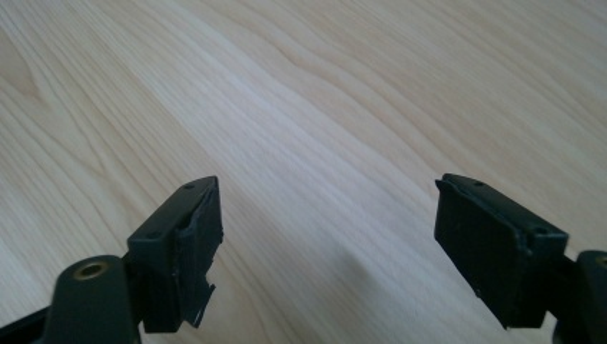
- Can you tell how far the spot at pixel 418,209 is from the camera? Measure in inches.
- The camera is 5.8 in from the spot at pixel 418,209.
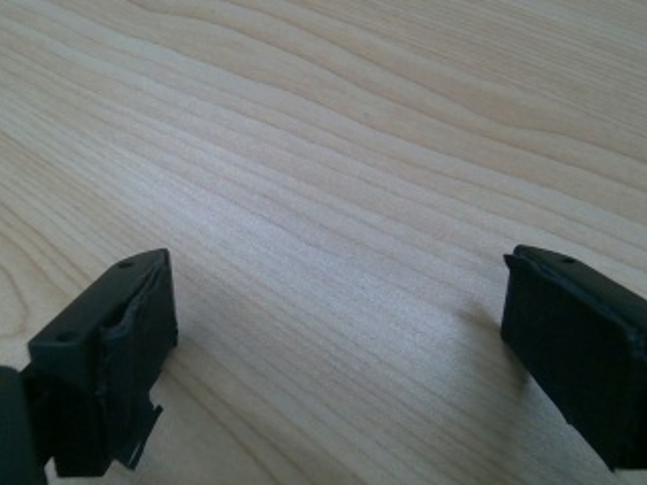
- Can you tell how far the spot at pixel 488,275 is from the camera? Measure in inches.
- The camera is 4.6 in from the spot at pixel 488,275.
